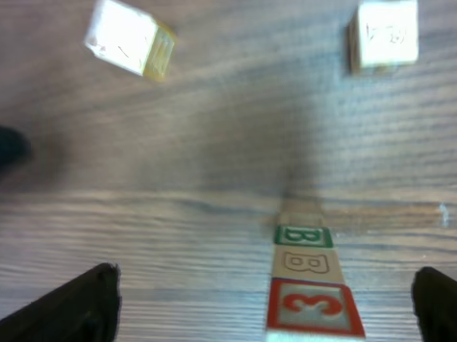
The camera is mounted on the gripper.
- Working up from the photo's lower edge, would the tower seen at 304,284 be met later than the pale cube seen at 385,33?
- no
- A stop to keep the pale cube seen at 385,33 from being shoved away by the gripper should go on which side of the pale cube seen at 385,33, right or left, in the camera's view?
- right
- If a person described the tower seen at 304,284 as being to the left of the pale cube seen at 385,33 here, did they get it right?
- yes
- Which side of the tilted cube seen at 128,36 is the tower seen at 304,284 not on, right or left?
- left
